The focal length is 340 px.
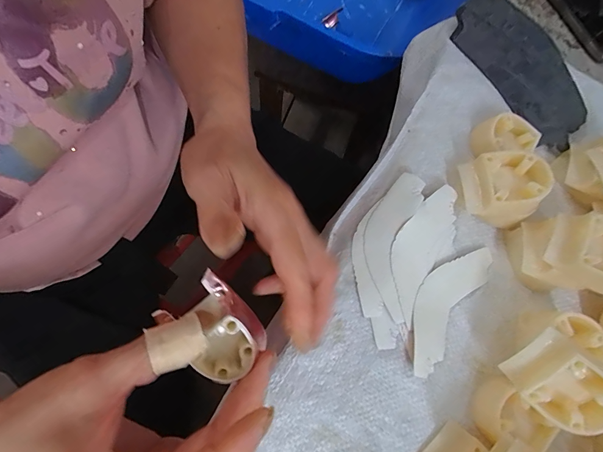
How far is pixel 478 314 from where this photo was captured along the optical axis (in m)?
0.269

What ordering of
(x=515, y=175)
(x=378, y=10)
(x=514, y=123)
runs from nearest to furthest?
(x=515, y=175) < (x=514, y=123) < (x=378, y=10)

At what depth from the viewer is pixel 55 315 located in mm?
351

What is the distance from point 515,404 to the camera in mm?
243

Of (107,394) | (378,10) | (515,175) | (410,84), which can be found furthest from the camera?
(378,10)

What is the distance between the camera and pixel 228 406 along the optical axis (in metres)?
0.160

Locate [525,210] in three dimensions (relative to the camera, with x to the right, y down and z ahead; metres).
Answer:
(0.175, -0.012, 0.262)

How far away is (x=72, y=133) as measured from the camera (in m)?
0.204

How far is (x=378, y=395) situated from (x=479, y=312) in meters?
0.105

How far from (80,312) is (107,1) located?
0.993 feet

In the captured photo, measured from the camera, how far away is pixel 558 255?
242 millimetres

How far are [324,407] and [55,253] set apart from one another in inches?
8.93

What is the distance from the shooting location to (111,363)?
148 mm

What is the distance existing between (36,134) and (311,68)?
53.0cm

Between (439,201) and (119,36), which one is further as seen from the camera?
(439,201)

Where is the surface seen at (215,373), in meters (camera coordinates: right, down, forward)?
(-0.043, 0.074, 0.172)

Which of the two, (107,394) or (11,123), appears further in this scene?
(11,123)

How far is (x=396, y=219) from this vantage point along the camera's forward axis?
27.1 cm

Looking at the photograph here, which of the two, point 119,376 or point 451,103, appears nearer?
point 119,376

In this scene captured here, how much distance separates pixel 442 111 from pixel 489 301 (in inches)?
6.77

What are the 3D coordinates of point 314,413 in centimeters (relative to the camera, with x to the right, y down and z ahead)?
(1.0, 13.1, 23.6)

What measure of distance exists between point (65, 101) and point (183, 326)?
0.454 ft

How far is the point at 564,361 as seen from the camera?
0.208m
